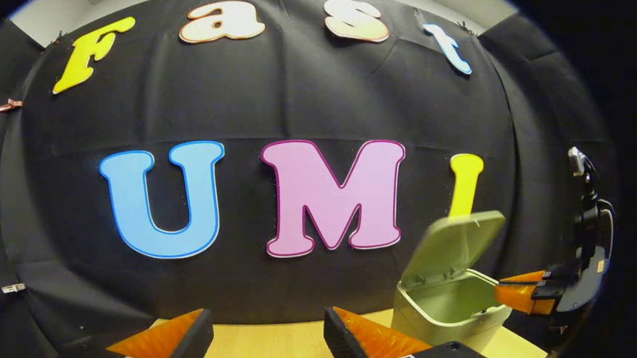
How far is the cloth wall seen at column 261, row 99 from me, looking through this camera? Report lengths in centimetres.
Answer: 50.5
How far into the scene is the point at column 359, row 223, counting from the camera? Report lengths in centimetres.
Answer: 56.9
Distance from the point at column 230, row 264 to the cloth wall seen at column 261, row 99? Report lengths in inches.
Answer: 18.2
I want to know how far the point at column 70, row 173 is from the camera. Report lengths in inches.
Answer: 14.3
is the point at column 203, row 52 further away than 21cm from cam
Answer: yep
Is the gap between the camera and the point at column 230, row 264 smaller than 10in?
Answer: nope
